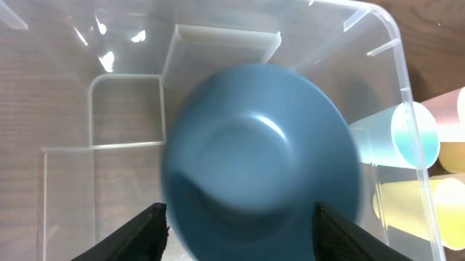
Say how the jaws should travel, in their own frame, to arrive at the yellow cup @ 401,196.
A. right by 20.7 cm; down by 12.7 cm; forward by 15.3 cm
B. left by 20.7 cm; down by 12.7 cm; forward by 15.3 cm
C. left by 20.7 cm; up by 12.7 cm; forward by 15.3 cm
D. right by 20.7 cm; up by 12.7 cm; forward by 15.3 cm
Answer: A.
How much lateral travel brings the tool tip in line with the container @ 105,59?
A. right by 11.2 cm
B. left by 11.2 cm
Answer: B.
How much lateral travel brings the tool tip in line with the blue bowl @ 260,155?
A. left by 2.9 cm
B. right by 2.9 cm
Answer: B.
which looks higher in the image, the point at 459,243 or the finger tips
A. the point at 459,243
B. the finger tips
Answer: B.
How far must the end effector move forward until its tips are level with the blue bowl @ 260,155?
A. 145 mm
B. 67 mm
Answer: A.
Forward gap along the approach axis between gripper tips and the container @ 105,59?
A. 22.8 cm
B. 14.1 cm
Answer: B.
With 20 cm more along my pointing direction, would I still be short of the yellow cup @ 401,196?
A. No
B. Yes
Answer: A.
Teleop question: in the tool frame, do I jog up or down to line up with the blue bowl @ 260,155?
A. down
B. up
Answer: A.
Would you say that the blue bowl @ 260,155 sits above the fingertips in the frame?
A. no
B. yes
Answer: B.
